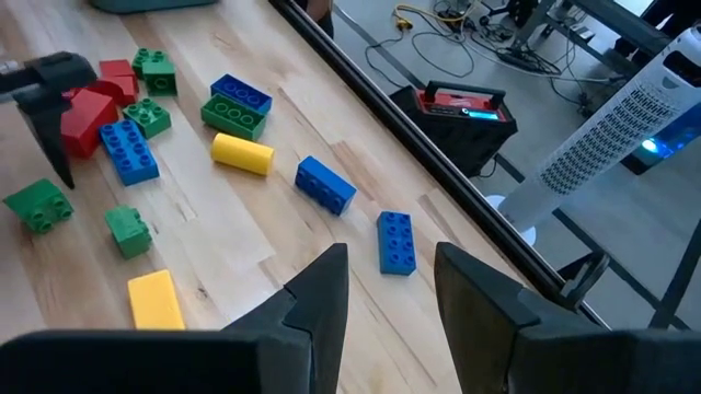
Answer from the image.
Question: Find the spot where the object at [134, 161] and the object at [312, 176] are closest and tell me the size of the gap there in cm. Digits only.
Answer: 13

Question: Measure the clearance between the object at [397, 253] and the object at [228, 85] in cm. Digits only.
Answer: 19

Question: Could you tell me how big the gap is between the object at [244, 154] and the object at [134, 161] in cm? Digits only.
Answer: 5

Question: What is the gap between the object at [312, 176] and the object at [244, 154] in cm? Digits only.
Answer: 3

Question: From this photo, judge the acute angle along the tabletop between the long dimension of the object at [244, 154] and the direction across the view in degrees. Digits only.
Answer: 9

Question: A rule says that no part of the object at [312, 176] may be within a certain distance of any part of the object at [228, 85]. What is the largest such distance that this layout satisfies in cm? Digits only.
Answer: 9

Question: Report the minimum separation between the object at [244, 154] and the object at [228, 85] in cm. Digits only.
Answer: 6

